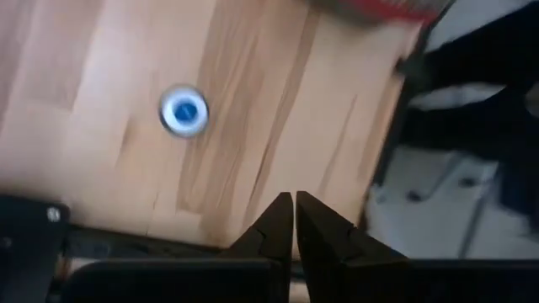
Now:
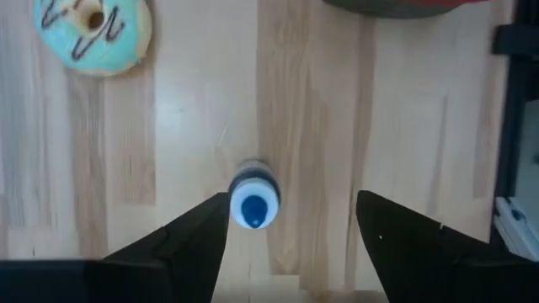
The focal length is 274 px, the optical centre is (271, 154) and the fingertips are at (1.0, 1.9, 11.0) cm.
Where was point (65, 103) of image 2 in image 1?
out of view
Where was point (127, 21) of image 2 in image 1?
out of view
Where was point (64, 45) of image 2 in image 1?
out of view
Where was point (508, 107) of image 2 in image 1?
[395, 116]
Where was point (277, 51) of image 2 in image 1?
[234, 10]
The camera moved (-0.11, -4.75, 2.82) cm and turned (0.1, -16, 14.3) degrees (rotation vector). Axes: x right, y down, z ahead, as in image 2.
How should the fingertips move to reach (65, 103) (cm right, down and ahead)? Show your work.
Match in image 1: out of view, so can't triangulate
Depth by eye ≈ 23.4 cm
Right of the camera ≈ -17.9 cm
Down from the camera ≈ -4.4 cm
From the fingertips = (right, down, depth) - fingertips = (-17.9, -4.4, 23.4) - (1.0, 1.9, 11.0) = (-18.9, -6.3, 12.4) cm
Between the fingers? no
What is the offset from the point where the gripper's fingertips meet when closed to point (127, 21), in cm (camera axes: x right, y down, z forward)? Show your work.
Match in image 1: out of view, so can't triangulate
Depth by eye ≈ 20.4 cm
Right of the camera = (x - centre x) · depth / focal length = (127 - 271) · 20.4 / 274 = -10.7 cm
Down from the camera = (y - centre y) · depth / focal length = (21 - 154) · 20.4 / 274 = -9.9 cm
From the fingertips = (right, down, depth) - fingertips = (-10.7, -9.9, 20.4) - (1.0, 1.9, 11.0) = (-11.7, -11.8, 9.4) cm
Between the fingers? no
